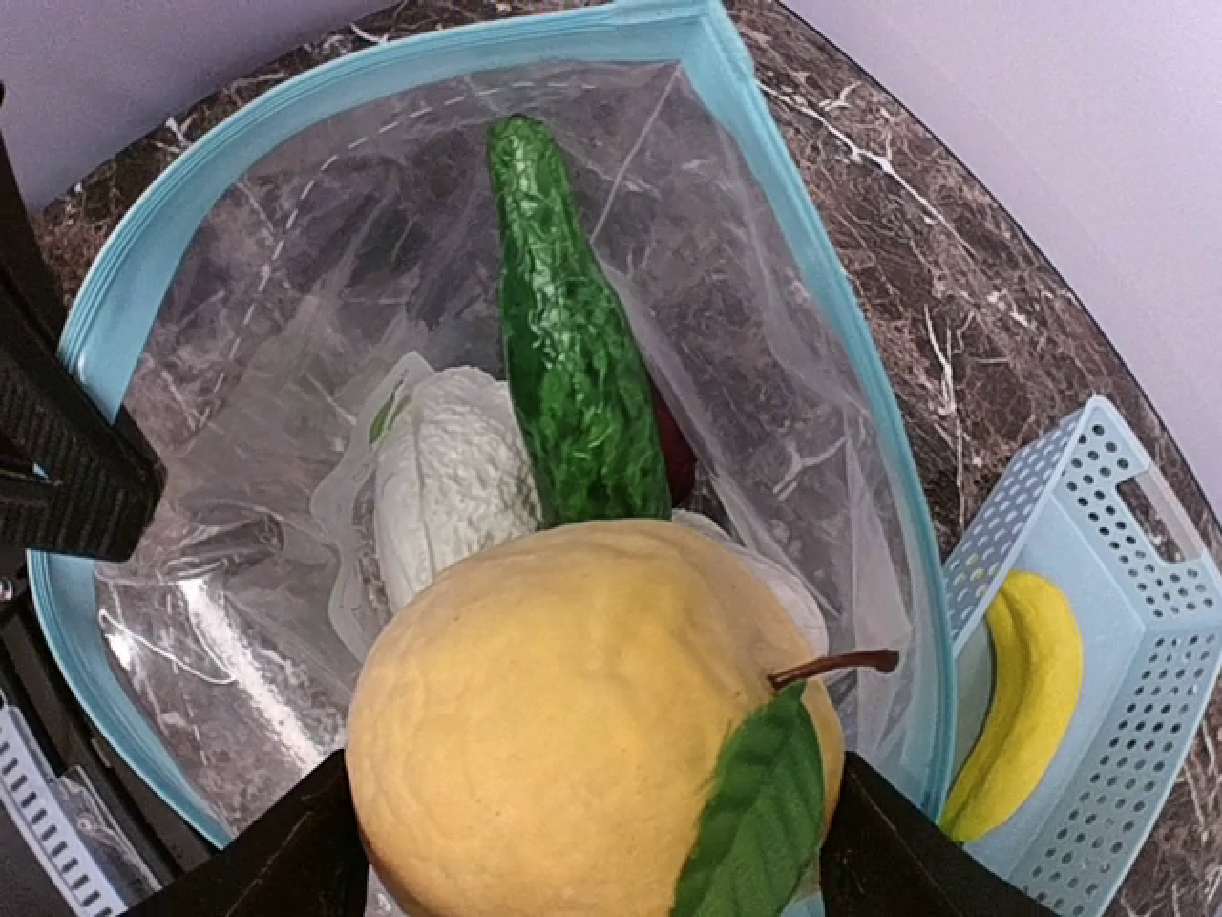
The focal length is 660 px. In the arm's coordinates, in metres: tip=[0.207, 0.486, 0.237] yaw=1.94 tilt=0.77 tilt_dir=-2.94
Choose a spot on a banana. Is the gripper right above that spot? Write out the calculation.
Banana: pixel (1033, 629)
Where the gripper would land: (595, 791)
Error right in the picture ~ 0.270 m
Error up in the picture ~ 0.022 m
Picture right, in the arm's axes = (cos(yaw), sin(yaw)) = (cos(1.94), sin(1.94)) = (-0.361, 0.933)
Picture up, in the arm's axes = (-sin(yaw), cos(yaw)) = (-0.933, -0.361)
Move = error right * picture right + error up * picture up = 0.270 * (-0.361, 0.933) + 0.022 * (-0.933, -0.361) = (-0.118, 0.244) m
Goal = tip + move = (0.207, 0.486) + (-0.118, 0.244) = (0.089, 0.730) m
Distance to move = sqrt((-0.118)**2 + 0.244**2) = 0.271 m
Lined up (within 0.02 m)? 0.271 >= 0.02, so no
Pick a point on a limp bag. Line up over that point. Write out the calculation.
Limp bag: pixel (350, 256)
Where the gripper would land: (595, 791)
Error right in the picture ~ -0.113 m
Error up in the picture ~ 0.244 m
Picture right, in the arm's axes = (cos(yaw), sin(yaw)) = (cos(1.94), sin(1.94)) = (-0.361, 0.933)
Picture up, in the arm's axes = (-sin(yaw), cos(yaw)) = (-0.933, -0.361)
Move = error right * picture right + error up * picture up = -0.113 * (-0.361, 0.933) + 0.244 * (-0.933, -0.361) = (-0.187, -0.194) m
Goal = tip + move = (0.207, 0.486) + (-0.187, -0.194) = (0.020, 0.292) m
Distance to move = sqrt((-0.187)**2 + (-0.194)**2) = 0.269 m
Already lined up (within 0.02 m)? 0.269 >= 0.02, so no
